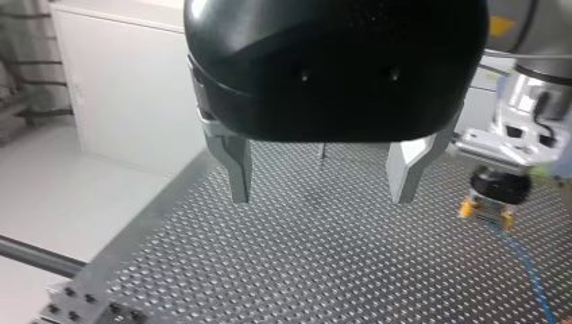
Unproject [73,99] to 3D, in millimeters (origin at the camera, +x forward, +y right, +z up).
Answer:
(1954, -1030, 358)

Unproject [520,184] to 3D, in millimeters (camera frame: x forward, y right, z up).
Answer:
(523, 291, -12)

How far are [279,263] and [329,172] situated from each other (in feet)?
0.981

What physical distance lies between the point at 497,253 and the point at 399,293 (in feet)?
0.729

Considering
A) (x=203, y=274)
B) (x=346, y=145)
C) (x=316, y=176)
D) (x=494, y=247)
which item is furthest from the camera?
(x=346, y=145)

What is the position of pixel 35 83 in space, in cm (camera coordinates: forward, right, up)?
(221.0, -137.0, 49.3)

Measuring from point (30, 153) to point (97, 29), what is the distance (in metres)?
0.837

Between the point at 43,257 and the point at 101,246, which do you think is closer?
the point at 43,257

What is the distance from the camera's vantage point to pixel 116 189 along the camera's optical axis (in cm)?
193.3

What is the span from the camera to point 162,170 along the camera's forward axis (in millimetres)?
2034

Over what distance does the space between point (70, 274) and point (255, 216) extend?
302 mm

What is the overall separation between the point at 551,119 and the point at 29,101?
2.508 m

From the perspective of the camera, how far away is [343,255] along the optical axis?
2.198 feet

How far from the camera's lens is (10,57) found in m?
2.135

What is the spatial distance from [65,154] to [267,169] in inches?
66.76

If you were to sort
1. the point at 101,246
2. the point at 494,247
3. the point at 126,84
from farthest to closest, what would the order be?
the point at 126,84 > the point at 101,246 > the point at 494,247

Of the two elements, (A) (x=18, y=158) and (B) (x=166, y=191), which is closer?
(B) (x=166, y=191)

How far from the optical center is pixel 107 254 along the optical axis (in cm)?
62.1

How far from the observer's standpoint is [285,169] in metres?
0.873

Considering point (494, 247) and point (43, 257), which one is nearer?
point (43, 257)

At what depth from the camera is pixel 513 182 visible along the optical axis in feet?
1.719

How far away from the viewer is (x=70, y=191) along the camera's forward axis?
1895 mm

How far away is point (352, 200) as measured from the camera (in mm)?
804
